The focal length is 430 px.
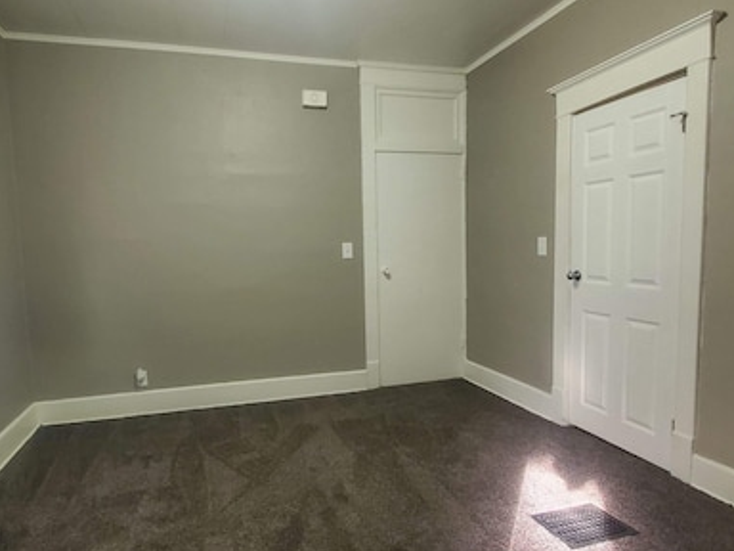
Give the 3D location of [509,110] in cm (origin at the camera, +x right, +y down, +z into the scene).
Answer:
(102, -121, 325)

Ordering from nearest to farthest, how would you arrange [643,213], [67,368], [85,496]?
[85,496]
[643,213]
[67,368]

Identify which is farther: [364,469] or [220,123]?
[220,123]

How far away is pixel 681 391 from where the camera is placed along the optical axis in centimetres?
224

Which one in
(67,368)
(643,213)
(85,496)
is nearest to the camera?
(85,496)

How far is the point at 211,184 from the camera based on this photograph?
10.3 ft

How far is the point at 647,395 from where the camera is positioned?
2.43 metres

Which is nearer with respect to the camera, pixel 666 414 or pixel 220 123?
pixel 666 414

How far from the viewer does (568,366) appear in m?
2.87

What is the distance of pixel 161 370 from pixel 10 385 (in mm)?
904

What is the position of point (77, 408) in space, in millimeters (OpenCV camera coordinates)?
(-2080, 948, 2894)

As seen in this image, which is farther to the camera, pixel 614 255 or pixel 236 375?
pixel 236 375

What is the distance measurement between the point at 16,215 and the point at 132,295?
35.4 inches

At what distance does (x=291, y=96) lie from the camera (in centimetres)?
327

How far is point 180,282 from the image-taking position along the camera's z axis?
3.11 m

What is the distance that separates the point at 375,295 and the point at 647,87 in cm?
217

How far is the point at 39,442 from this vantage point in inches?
101

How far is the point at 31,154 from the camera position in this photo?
8.89 feet

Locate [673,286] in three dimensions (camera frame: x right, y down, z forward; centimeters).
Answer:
(149, 5, 226)

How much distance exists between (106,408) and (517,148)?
3514mm

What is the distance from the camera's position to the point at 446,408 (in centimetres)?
321

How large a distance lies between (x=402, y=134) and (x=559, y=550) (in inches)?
115

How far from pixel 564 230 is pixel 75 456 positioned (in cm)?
330
